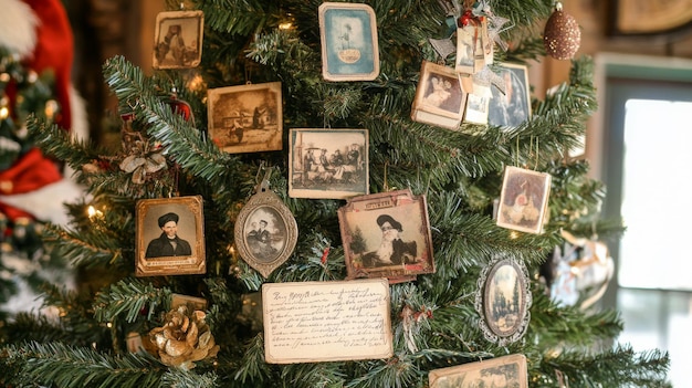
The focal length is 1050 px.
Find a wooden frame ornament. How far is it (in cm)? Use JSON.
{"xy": [387, 236], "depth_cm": 110.0}
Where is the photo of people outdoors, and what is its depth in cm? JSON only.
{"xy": [328, 163], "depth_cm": 110.3}
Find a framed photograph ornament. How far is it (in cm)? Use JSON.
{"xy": [265, 230], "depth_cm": 108.8}
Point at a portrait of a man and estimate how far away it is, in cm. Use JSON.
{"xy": [170, 237], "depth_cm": 113.1}
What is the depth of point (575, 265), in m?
1.408
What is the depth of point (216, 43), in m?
1.208
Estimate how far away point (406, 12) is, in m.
1.106
